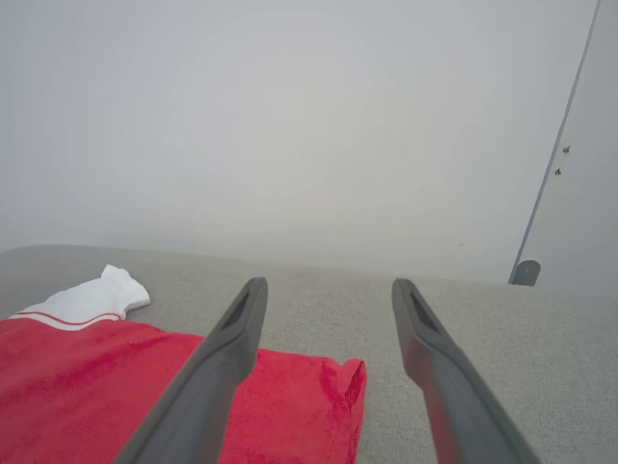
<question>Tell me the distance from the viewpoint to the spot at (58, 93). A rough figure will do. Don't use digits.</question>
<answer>Twenty-two inches.</answer>
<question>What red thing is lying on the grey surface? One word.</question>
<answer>Cloth</answer>
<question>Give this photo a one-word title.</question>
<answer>Reaching</answer>
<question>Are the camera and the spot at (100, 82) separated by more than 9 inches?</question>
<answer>Yes.</answer>
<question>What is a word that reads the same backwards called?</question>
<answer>A palindrome</answer>
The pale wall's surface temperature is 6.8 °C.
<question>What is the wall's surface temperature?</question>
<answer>The wall's surface temperature is 6.8 °C.</answer>
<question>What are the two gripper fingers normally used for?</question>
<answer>Grasping and holding objects</answer>
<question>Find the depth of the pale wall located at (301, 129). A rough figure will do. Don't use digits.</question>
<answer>Twenty-one inches.</answer>
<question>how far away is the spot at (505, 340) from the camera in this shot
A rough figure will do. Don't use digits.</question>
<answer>Twelve inches.</answer>
